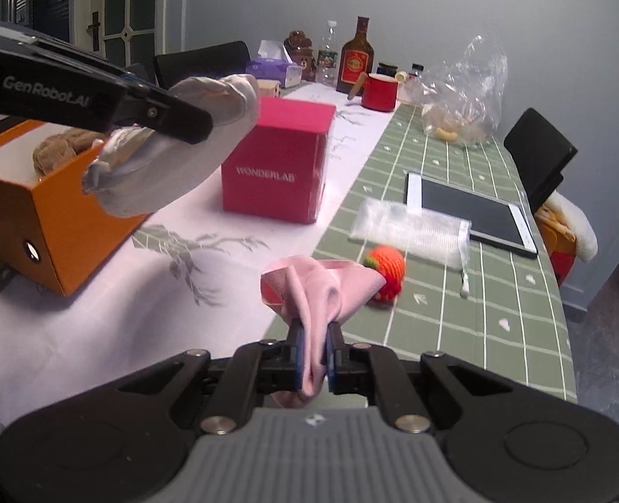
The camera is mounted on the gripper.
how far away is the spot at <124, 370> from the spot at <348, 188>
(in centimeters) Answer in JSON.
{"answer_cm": 37.6}
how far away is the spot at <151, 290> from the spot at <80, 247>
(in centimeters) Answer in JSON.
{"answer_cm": 8.4}
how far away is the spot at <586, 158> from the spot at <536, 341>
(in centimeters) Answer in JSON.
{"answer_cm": 106.9}
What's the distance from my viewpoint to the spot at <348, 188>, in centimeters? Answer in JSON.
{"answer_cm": 47.8}
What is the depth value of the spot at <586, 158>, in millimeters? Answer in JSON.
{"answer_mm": 871}
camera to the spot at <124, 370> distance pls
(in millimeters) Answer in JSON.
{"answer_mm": 227}
